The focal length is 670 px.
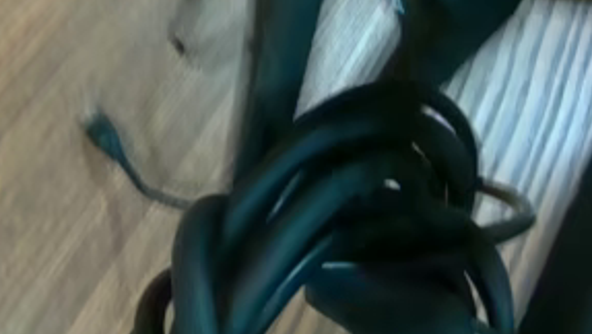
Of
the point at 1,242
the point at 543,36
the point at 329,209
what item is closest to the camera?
the point at 329,209

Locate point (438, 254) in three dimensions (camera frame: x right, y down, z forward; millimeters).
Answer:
(22, 14, 114)

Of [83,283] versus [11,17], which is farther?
[11,17]

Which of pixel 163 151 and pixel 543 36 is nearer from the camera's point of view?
pixel 163 151

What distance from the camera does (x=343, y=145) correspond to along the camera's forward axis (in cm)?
11.1

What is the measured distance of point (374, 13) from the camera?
0.311 metres

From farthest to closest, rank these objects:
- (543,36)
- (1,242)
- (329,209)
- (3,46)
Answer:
(543,36) > (3,46) > (1,242) > (329,209)

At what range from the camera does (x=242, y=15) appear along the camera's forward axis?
295 millimetres

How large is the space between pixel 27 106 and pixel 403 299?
201 millimetres

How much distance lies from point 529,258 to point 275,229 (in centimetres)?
21.2

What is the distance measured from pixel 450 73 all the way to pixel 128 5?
18.4 cm

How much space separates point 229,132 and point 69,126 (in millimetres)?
65

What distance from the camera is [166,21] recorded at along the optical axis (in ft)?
0.937

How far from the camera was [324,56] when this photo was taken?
0.297m

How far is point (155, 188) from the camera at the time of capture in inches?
10.18

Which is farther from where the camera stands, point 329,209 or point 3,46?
point 3,46

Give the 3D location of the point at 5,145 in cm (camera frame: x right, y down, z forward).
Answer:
(-11.5, -0.8, 25.1)

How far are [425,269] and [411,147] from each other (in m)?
0.021

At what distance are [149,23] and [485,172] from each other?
6.13 inches

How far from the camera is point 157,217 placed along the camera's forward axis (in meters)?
0.255

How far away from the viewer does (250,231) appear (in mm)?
98

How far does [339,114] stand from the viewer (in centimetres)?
11.3

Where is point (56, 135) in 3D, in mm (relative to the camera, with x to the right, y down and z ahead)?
(-96, -13, 257)
